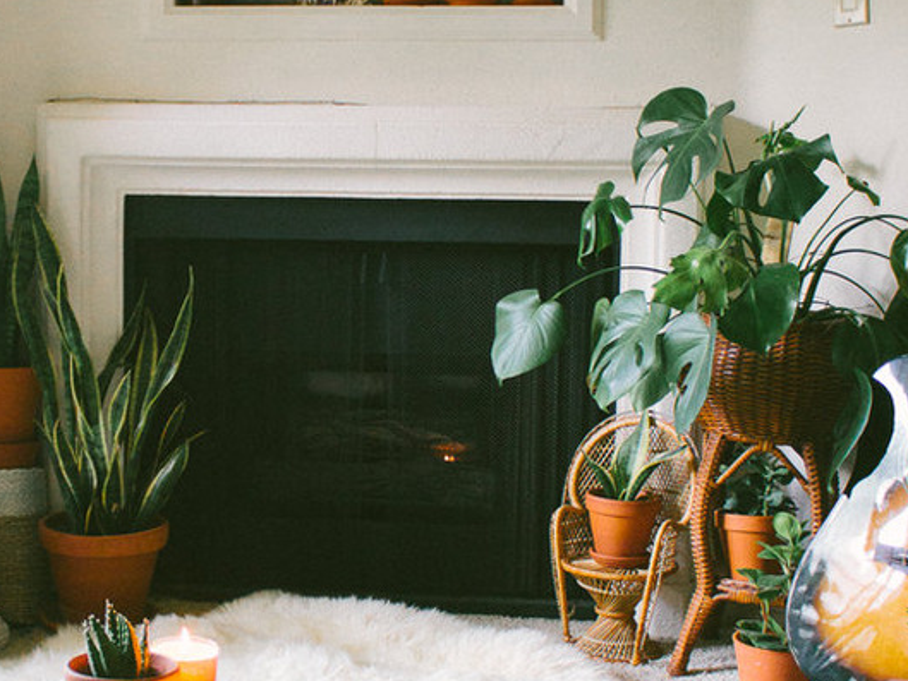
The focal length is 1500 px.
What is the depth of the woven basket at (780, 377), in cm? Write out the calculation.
Edge pixels: (704, 402), (843, 402)
True size ≈ 23.8 cm
Size in the image = 843 - 704 = 139 px
Depth = focal length * true size / size in the image = 1500 * 23.8 / 139 = 256.8 cm
